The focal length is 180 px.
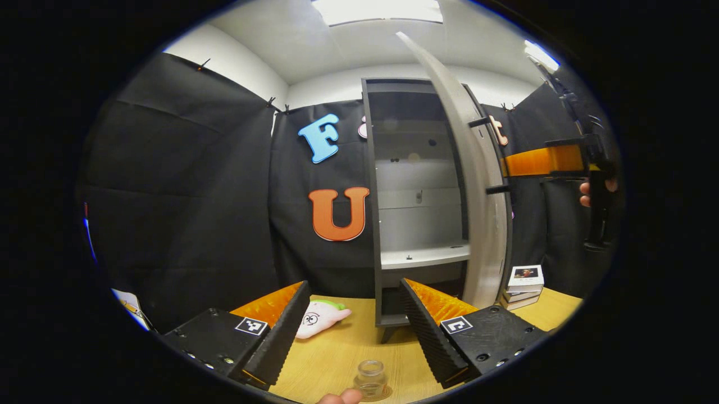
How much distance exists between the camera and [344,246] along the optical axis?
2.662 feet

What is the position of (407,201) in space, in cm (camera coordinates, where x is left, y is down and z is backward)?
(-18.6, -0.6, -64.5)

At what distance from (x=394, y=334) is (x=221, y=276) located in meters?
0.77

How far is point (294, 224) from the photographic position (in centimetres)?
87.1

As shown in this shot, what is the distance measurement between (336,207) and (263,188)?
1.338 feet

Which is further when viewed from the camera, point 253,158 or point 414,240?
point 253,158

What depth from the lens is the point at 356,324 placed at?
52.7cm

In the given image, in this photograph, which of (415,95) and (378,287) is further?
(415,95)

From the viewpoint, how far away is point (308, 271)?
0.84m

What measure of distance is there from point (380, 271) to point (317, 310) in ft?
1.02

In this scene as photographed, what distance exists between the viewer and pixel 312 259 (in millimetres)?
839

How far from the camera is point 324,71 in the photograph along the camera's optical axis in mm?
1453

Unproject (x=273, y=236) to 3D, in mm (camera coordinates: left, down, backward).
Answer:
(448, 203, -880)

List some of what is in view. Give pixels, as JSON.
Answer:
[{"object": "wooden table", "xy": [331, 353]}]

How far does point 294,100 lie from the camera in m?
1.50

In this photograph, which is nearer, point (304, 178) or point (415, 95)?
point (415, 95)

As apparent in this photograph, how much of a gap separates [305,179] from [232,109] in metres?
0.61

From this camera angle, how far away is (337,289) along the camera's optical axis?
806 mm
